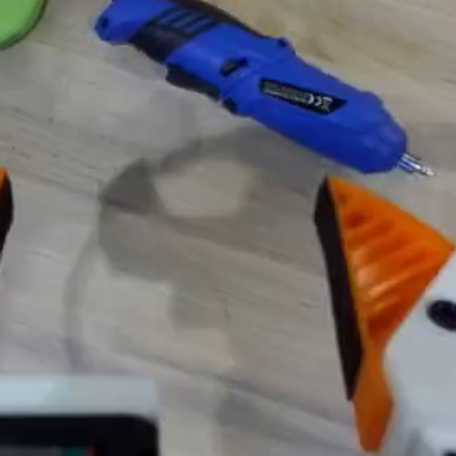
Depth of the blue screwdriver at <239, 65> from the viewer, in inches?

14.0 inches.

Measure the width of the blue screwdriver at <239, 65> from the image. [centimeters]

5.1 centimeters.

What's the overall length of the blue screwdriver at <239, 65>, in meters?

0.197 meters.

